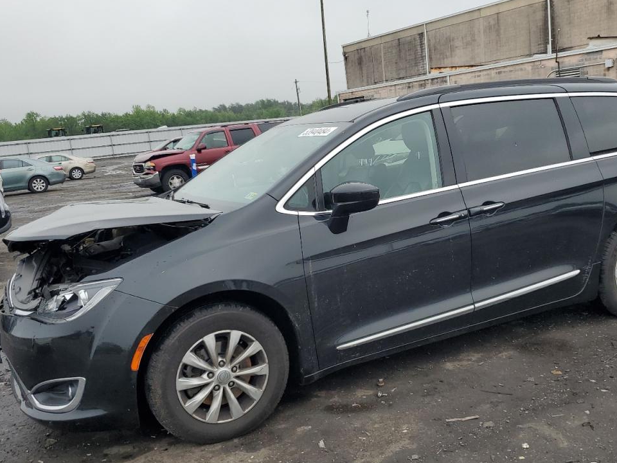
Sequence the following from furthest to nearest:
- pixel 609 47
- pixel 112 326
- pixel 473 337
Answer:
pixel 609 47 → pixel 473 337 → pixel 112 326

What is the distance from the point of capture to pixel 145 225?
3.61m

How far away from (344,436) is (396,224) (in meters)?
1.27

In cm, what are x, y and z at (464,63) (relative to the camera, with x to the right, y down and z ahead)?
(1174, -1264, 4865)

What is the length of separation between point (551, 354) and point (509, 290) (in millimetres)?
549

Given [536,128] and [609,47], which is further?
[609,47]

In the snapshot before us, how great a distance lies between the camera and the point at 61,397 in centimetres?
339

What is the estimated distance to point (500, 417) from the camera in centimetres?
351

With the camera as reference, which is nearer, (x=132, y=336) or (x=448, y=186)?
(x=132, y=336)

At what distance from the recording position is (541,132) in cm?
452

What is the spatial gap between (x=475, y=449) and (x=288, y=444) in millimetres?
985

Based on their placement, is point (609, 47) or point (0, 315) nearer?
point (0, 315)

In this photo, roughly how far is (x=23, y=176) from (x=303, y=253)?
2499 cm

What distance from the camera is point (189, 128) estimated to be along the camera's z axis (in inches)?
2048

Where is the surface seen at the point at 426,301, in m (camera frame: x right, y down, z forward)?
(0.74, 0.44, 4.01)

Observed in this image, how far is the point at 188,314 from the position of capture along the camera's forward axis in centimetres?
344

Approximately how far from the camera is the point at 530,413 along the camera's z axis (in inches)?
139

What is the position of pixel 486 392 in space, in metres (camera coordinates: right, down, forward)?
(1.07, 0.97, 3.84)

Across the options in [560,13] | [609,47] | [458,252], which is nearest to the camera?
[458,252]

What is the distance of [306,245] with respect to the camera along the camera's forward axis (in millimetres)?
3690

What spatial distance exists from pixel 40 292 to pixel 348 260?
1.71 metres

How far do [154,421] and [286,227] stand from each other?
140cm

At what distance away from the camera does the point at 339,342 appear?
12.4 ft
